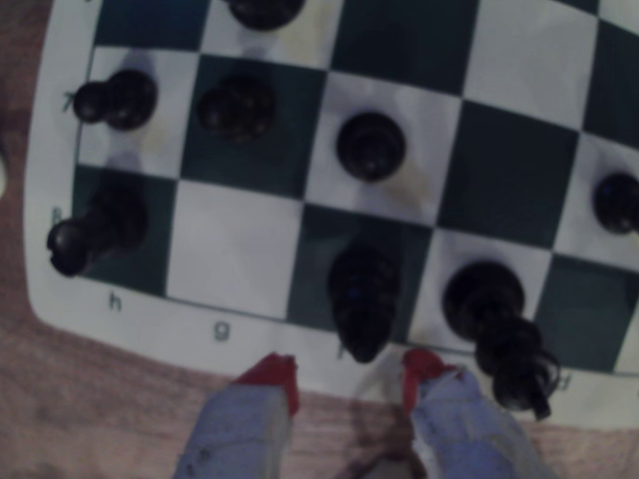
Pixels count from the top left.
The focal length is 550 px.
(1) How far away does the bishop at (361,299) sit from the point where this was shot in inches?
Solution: 5.1
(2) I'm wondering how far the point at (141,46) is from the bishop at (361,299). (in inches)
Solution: 3.7
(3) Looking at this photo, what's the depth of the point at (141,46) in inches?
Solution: 5.5
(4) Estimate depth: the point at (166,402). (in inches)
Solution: 6.7
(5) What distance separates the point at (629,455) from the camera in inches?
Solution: 6.5
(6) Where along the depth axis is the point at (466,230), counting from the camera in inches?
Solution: 5.8
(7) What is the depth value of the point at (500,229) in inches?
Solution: 5.8
